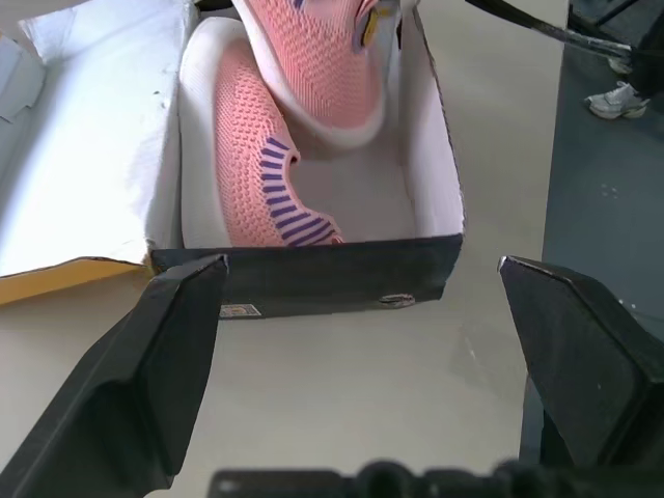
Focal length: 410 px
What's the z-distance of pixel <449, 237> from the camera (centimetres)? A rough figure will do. I'd say 16 cm.
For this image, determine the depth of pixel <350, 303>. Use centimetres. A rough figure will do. Approximately 20 cm.
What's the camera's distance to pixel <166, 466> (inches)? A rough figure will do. 3 in or so.
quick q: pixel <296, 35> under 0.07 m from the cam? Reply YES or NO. NO
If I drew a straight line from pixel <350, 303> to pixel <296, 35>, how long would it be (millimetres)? That's roughly 126 mm.
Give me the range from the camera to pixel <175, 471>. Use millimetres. It's about 70 mm away.
